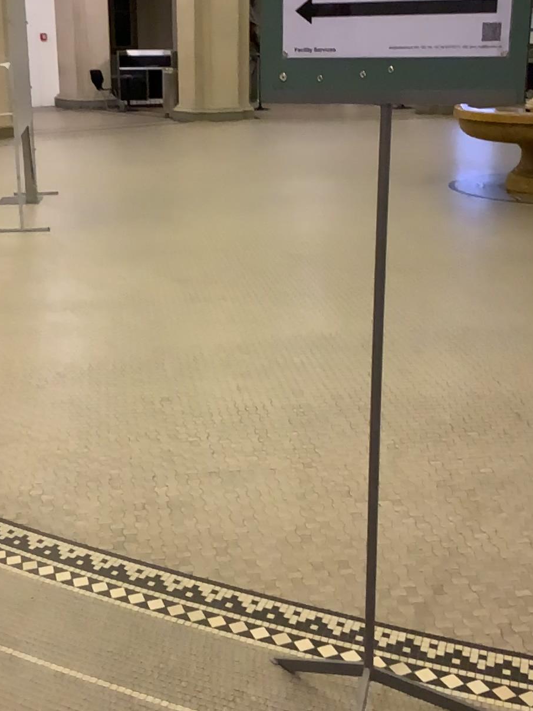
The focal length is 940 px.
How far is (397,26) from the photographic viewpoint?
170 centimetres

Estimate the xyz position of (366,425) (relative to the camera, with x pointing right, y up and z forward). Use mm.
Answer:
(254, -176, 2433)

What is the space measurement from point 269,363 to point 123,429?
37.2 inches

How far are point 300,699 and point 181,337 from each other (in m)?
2.68

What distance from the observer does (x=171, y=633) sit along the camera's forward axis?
254 centimetres

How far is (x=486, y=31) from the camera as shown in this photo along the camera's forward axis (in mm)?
1659

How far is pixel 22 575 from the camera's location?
9.15ft

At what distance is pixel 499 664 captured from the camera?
2.45m

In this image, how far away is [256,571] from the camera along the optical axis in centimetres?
284

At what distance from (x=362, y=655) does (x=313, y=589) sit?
416 millimetres

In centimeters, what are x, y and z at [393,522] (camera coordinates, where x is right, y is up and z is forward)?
(41, -54, 311)

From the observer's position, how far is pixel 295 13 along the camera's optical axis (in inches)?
68.7

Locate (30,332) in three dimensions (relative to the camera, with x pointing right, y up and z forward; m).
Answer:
(-1.23, 0.12, 4.84)

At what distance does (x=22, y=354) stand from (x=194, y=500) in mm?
1687

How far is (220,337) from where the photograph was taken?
4.78 m

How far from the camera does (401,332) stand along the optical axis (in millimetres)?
4927
